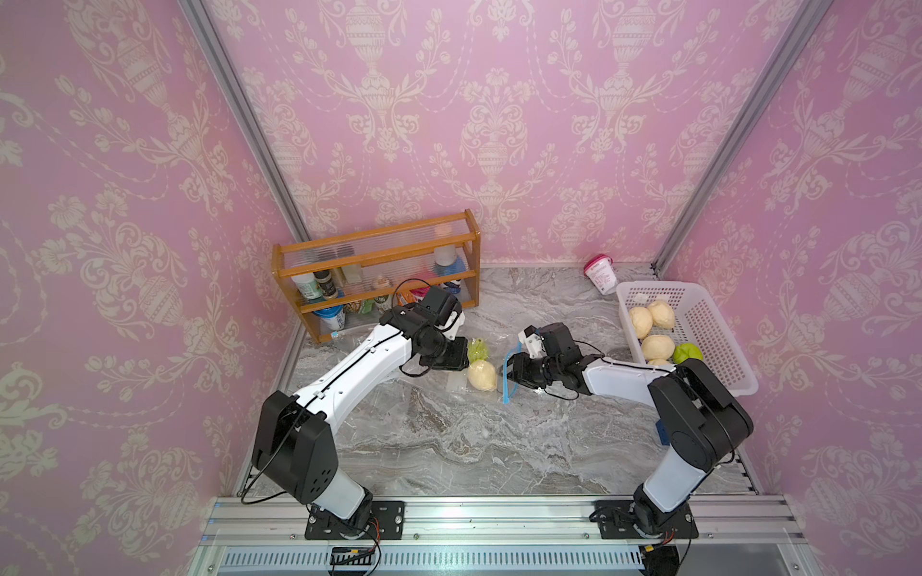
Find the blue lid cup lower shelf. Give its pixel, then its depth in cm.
(333, 317), 97.8 cm
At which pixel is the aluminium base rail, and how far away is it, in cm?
(554, 529), 75.0 cm
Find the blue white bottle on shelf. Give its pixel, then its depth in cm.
(447, 262), 101.8 cm
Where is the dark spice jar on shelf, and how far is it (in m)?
(323, 276), 0.883 m
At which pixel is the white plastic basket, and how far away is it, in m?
(697, 322), 1.029 m
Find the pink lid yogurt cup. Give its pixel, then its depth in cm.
(599, 267), 113.4 cm
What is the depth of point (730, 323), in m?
0.937
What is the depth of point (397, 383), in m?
0.946
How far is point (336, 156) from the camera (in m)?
0.955
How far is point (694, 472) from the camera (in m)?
0.518
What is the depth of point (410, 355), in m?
0.583
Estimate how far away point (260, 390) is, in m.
0.949
